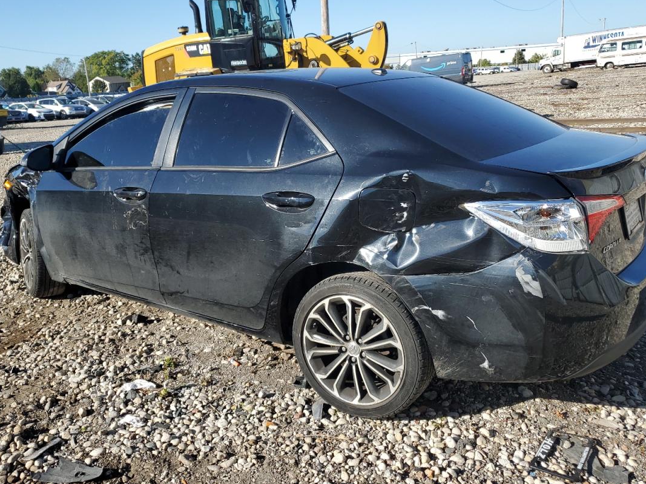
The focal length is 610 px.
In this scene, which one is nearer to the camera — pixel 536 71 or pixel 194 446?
pixel 194 446

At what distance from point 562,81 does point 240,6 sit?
17773 millimetres

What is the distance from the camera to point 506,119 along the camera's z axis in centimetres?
347

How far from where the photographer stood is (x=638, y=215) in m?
3.09

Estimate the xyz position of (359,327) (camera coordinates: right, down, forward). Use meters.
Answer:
(0.18, 0.42, 3.00)

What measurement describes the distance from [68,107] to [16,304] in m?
41.0

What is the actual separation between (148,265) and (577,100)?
67.3 ft

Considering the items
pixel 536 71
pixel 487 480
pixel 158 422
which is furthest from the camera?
pixel 536 71

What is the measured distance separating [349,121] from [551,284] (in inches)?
49.2

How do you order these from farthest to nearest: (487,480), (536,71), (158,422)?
(536,71)
(158,422)
(487,480)

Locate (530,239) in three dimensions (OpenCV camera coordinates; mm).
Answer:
(859, -9, 2579)

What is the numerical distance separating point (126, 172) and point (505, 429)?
8.89 ft

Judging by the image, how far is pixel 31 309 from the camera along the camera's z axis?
505 centimetres

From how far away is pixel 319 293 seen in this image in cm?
308

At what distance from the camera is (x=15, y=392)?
366cm

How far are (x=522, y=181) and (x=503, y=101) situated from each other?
1462 mm

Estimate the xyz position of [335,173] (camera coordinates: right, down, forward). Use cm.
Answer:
(6, -33, 302)

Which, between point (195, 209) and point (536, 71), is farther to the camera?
point (536, 71)

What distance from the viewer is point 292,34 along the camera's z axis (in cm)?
1631

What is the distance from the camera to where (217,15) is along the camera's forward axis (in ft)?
51.0

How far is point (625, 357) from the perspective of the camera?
3.52 metres

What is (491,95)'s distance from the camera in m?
4.12

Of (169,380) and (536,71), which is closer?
(169,380)
